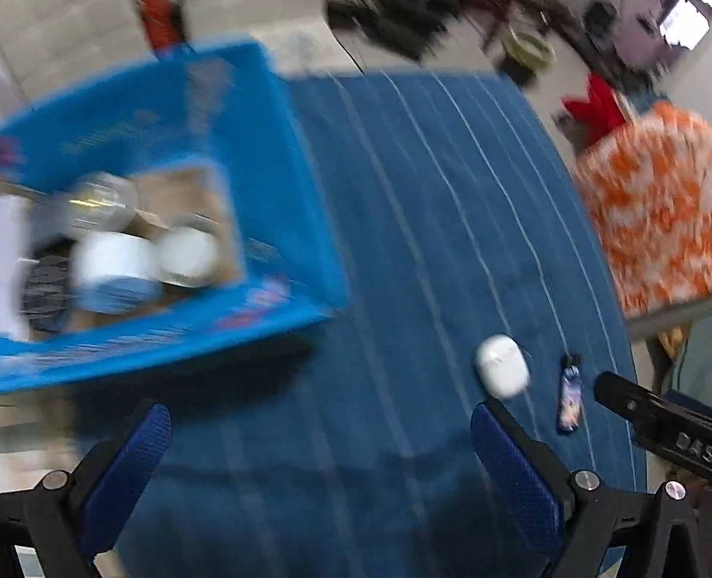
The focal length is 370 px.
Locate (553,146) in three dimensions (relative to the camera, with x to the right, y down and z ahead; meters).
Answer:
(0.279, -0.195, 0.427)

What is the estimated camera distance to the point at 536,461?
7.6 cm

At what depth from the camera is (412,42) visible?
4.544 feet

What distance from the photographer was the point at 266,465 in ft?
0.914

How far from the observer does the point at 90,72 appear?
701 mm

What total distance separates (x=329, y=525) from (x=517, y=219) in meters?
0.366

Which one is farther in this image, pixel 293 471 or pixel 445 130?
pixel 445 130

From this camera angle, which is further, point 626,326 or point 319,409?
point 626,326

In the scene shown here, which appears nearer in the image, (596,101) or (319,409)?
(319,409)

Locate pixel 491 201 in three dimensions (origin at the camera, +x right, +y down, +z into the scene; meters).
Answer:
(0.153, -0.098, 0.383)

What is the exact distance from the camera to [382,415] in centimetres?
30.4

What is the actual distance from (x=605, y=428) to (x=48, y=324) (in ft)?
1.926

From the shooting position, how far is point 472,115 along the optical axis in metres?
0.418

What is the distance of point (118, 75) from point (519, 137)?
18.03 inches

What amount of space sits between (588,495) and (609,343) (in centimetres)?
38.7

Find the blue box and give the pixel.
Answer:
(256, 139)

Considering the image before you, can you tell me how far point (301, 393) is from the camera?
30.1 cm

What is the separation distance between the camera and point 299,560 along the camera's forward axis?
256 mm
